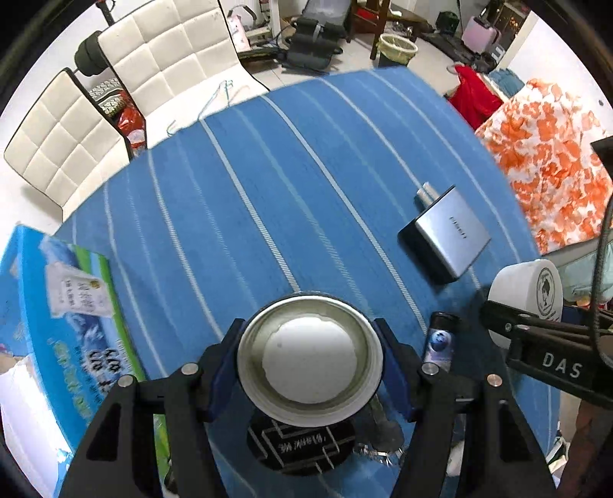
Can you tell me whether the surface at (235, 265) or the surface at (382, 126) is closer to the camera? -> the surface at (235, 265)
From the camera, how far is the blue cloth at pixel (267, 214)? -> about 18.4cm
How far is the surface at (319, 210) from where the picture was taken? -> about 18.8cm
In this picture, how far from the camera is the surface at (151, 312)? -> about 16.7cm
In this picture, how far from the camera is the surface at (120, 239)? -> about 17.7cm
